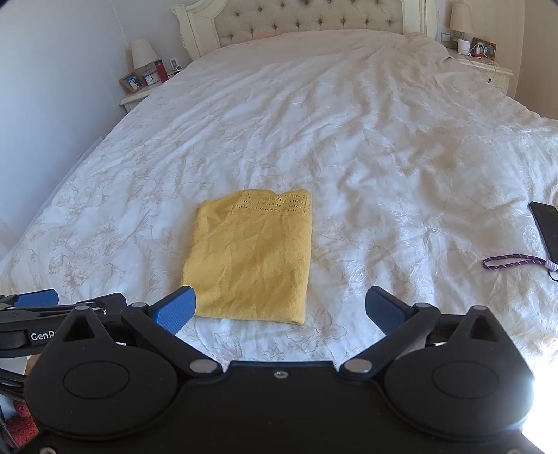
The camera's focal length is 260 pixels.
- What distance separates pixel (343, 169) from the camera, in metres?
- 0.505 metres.
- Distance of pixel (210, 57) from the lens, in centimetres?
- 130.9 centimetres.
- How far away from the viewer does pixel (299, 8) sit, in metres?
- 1.261 metres.
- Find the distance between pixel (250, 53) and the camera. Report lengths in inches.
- 47.0 inches.
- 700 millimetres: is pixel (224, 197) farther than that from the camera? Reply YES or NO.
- NO.
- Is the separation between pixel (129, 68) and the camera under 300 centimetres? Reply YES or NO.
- YES.
